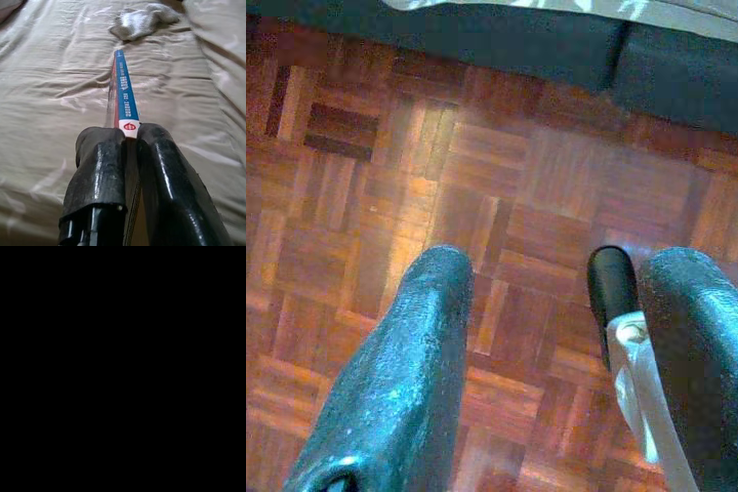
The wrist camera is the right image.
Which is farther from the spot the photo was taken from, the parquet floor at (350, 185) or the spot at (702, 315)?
The parquet floor at (350, 185) sits farther back.
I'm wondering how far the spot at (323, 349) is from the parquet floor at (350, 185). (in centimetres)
Around 29.6 cm, point to point.
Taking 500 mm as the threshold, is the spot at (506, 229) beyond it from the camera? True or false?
true
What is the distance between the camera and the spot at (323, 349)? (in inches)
Roughly 30.2 in from the viewpoint.
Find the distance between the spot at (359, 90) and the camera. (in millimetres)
I'd say 725 mm.
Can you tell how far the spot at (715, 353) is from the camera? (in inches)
Roughly 2.5 in.
